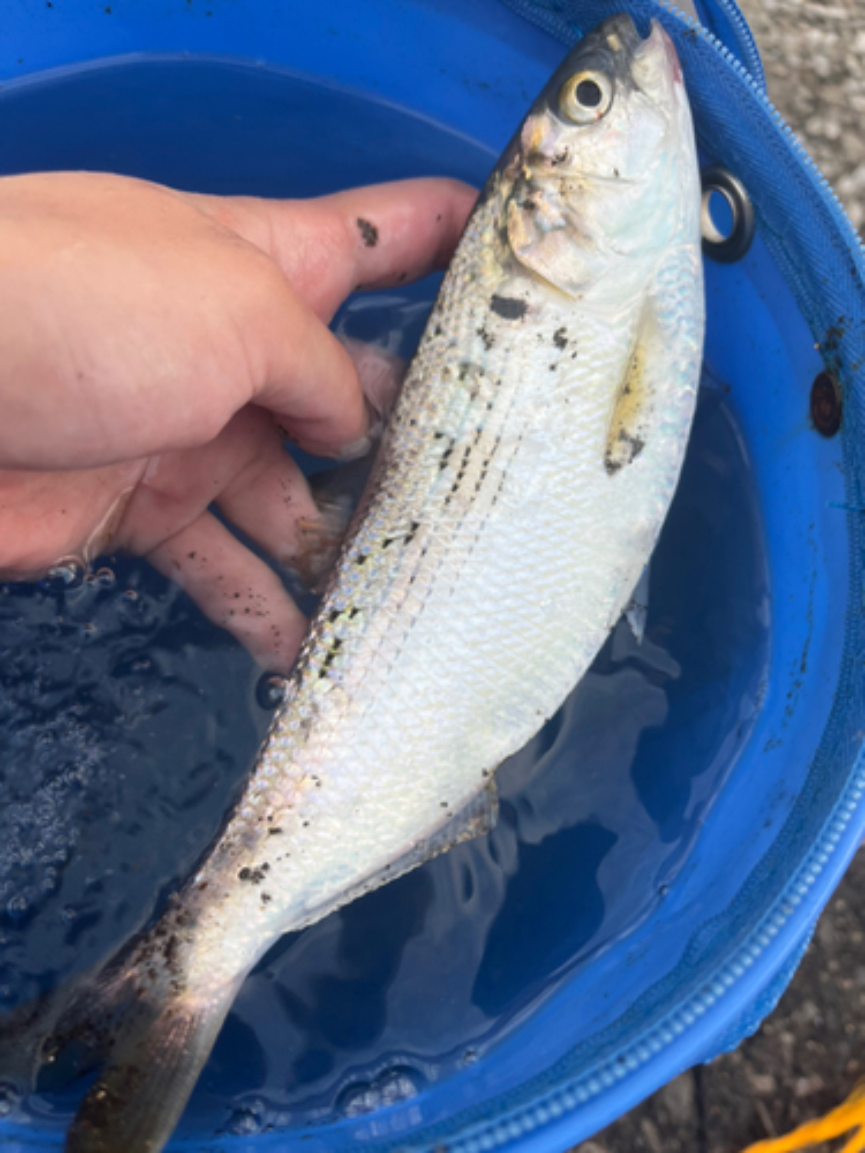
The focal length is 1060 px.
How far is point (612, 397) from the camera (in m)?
0.167
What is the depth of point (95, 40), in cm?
21.3
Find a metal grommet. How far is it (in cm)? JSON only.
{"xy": [736, 210], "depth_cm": 18.8}
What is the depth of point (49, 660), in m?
0.200
